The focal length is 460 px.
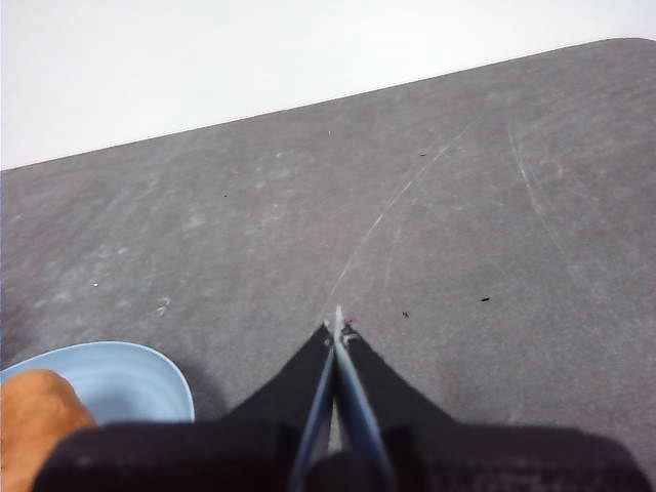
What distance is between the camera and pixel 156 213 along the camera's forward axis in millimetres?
514

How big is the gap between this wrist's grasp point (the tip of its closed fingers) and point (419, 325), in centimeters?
17.2

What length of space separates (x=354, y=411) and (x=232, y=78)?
721mm

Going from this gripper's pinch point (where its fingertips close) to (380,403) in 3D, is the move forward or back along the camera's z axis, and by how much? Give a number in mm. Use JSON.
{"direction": "back", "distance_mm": 49}

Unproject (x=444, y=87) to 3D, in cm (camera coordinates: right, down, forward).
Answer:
(15.9, -23.2, 68.3)

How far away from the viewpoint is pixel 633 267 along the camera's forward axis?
0.300 metres

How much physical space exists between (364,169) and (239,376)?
0.283 m

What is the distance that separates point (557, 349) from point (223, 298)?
0.768ft

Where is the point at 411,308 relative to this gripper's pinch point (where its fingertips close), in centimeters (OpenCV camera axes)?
(5.1, 1.7, 17.6)

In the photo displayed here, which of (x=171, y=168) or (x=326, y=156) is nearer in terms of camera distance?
(x=326, y=156)

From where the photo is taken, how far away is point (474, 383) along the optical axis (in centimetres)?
25.2

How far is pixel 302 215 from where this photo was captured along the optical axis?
1.461 ft

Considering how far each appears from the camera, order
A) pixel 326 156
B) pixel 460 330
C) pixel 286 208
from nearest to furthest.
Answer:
pixel 460 330, pixel 286 208, pixel 326 156

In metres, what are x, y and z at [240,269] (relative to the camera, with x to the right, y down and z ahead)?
(-0.081, 0.021, 0.390)

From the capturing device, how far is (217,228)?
1.500ft

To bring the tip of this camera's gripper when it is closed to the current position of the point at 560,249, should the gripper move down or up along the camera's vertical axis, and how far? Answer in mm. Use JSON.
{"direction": "up", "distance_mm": 22}

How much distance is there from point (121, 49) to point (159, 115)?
0.106 m

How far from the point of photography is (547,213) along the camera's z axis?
1.201 ft

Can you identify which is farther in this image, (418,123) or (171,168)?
(171,168)

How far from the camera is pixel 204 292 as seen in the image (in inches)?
14.62

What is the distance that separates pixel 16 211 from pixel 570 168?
657 millimetres

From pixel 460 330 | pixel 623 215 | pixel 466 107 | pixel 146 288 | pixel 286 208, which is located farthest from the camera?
pixel 466 107

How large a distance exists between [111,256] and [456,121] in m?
0.414

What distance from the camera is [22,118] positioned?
0.748 metres

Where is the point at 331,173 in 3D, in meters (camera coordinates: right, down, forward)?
(-0.005, -0.079, 0.511)

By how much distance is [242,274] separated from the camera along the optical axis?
38.3cm

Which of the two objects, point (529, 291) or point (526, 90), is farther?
point (526, 90)
